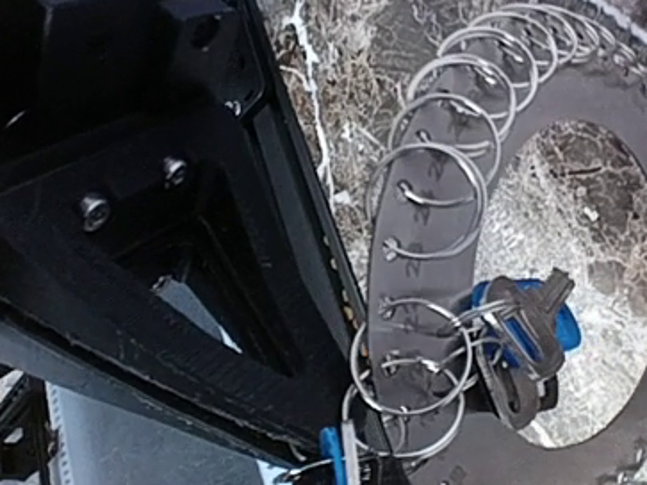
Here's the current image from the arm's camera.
Please estimate how far the surface at x=202, y=336 lies from the surface at x=352, y=139.
27.8 centimeters.
Along the viewing direction, how far away is the surface at x=352, y=139?
37.0 centimeters.
Give me the depth of the surface at x=202, y=336.
10.7 centimeters.
Tell me the distance from the viewpoint to the surface at x=29, y=195.
9.9 centimeters.
What depth does the camera see the surface at x=366, y=421 at?
11.5 centimeters.
Which one is more distant from the lens: the surface at x=278, y=378 or the surface at x=540, y=275?
The surface at x=540, y=275.
Tell me the distance between the camera and the surface at x=63, y=400.
63.9 centimeters.
